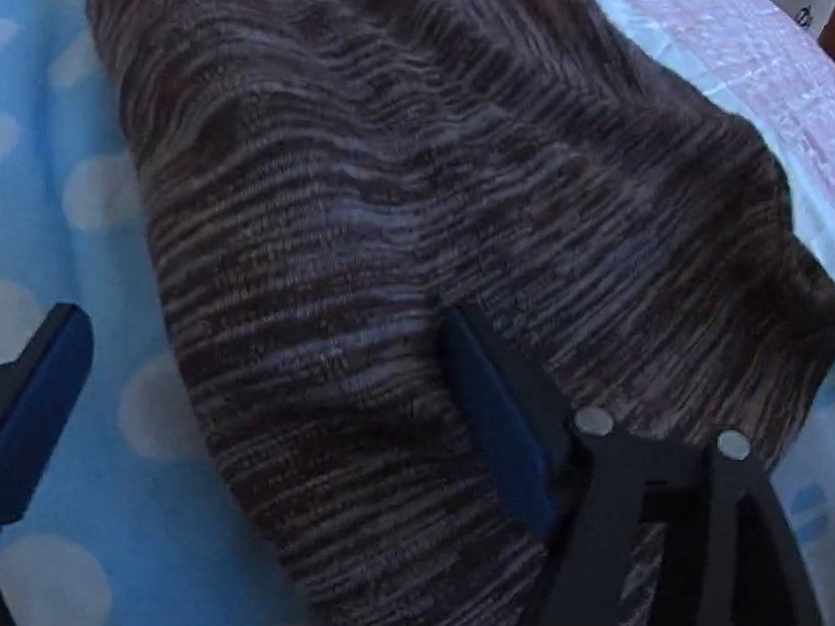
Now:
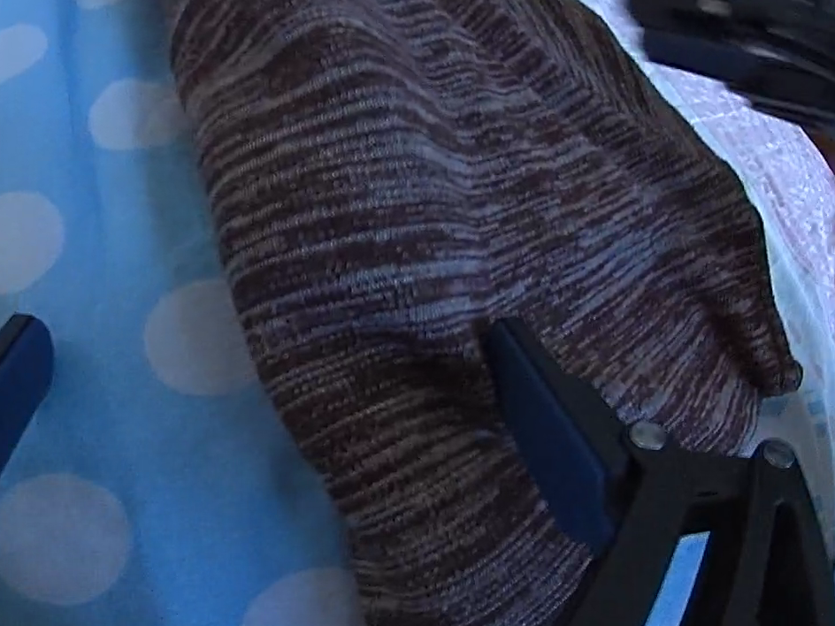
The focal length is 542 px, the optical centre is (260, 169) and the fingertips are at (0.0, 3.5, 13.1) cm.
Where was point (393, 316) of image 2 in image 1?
[325, 390]
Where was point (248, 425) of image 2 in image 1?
[215, 489]
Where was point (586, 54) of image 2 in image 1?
[564, 41]
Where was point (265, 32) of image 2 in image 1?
[186, 110]
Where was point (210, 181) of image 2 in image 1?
[154, 262]
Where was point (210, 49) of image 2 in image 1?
[149, 128]
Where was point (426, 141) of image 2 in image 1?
[356, 202]
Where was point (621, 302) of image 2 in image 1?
[626, 317]
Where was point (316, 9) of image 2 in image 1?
[228, 79]
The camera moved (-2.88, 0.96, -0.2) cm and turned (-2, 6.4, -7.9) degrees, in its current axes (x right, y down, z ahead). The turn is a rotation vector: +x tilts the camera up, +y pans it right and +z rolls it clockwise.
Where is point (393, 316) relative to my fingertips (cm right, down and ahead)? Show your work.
In image 1: (325, 390)
Lens distortion: small
With the camera's turn undone = (325, 390) rotated by (2, -6.4, 7.9) degrees = (235, 370)
Shift in x = 235 - 393 = -158 px
Pixels from centre = 235 - 260 = -25 px
Depth = (focal length * move right - pixels from centre * move ahead) / shift = (542 * (-2.88) - (-25) * (-0.2)) / (-158) = (-1560.96 - 5) / (-158) = -1565.96 / (-158) = 9.9 cm
Right of the camera = (x - centre x) * depth / focal length = (393 - 260) * 9.9 / 542 = 2.4 cm
Down from the camera = (y - centre y) * depth / focal length = (316 - 169) * 9.9 / 542 = 2.7 cm
Offset = (right, down, depth) - fingertips = (2.4, 2.7, 9.9) - (0.0, 3.5, 13.1) = (2.4, -0.8, -3.2) cm
Would the fingertips close on that exact spot? maybe
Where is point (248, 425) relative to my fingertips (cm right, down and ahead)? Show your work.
In image 1: (215, 489)
Lens distortion: significant, but it mostly cancels in the depth
With the camera's turn undone = (215, 489) rotated by (2, -6.4, 7.9) degrees = (112, 457)
Shift in x = 112 - 248 = -136 px
Pixels from centre = 112 - 260 = -148 px
Depth = (focal length * move right - pixels from centre * move ahead) / shift = (542 * (-2.88) - (-148) * (-0.2)) / (-136) = (-1560.96 - 29.6) / (-136) = -1590.56 / (-136) = 11.7 cm
Right of the camera: about -0.3 cm
Down from the camera: about 6.0 cm
Offset = (right, down, depth) - fingertips = (-0.3, 6.0, 11.7) - (0.0, 3.5, 13.1) = (-0.3, 2.5, -1.4) cm
Would the fingertips close on that exact spot? no
